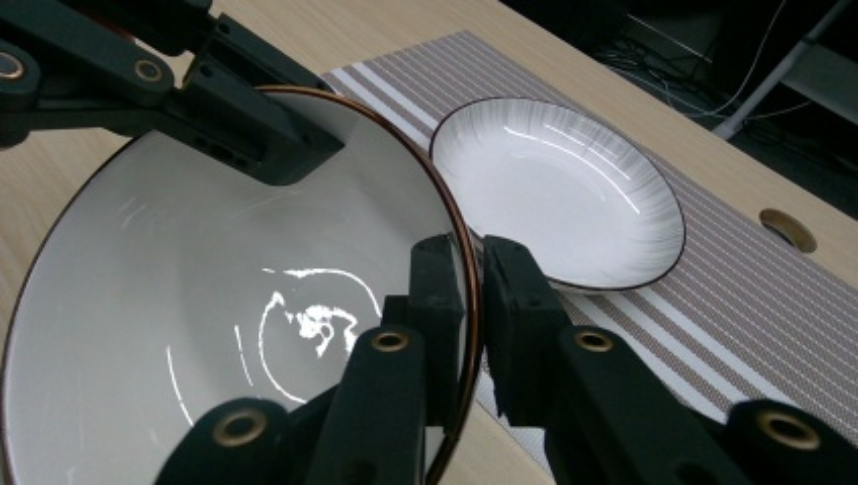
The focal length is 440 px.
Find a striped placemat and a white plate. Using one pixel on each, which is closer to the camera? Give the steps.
Striped placemat: at (739, 328), depth ≈ 29.3 cm
White plate: at (559, 186), depth ≈ 33.4 cm
Depths: 29.3 < 33.4
Closer to the camera: striped placemat
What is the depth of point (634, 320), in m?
0.278
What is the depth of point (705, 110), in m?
1.822
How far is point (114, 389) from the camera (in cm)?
12.2
